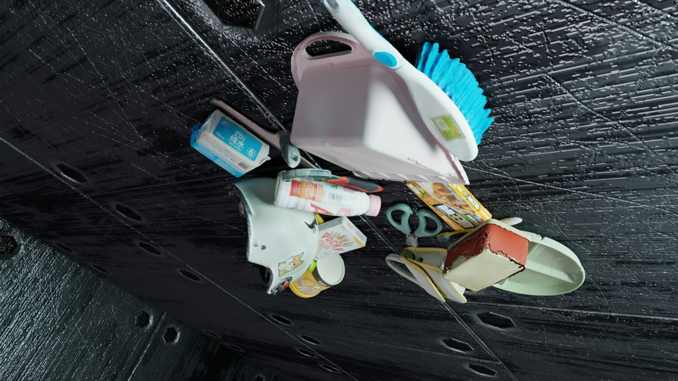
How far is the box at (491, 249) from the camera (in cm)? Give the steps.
Edges: (443, 276), (528, 235)
True size ~ 16.8 cm
Size in the image = sqrt((528 - 443)**2 + (276 - 235)**2) = 94 px
Focal length ~ 490 px
Depth = focal length * true size / size in the image = 490 * 16.8 / 94 = 87.6 cm
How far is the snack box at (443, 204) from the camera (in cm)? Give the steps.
Edges: (405, 183), (491, 217)
True size ~ 16.0 cm
Size in the image = sqrt((491 - 405)**2 + (217 - 183)**2) = 92 px
Depth = focal length * true size / size in the image = 490 * 16.0 / 92 = 85.2 cm
